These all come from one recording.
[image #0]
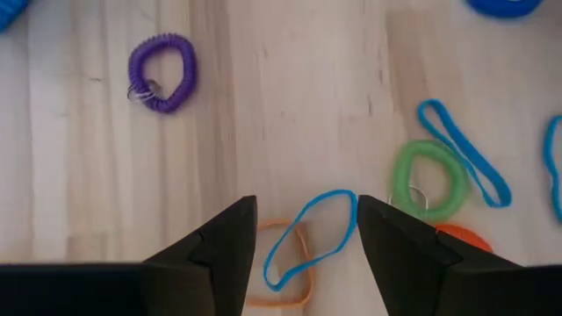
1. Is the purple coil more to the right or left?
left
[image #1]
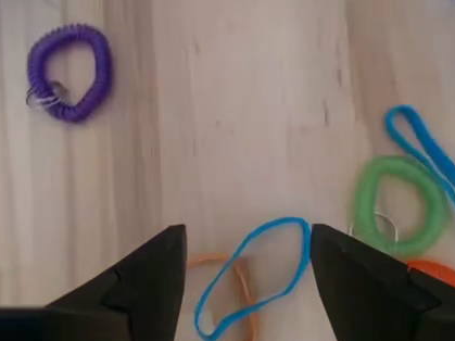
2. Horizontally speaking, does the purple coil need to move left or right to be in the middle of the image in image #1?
right
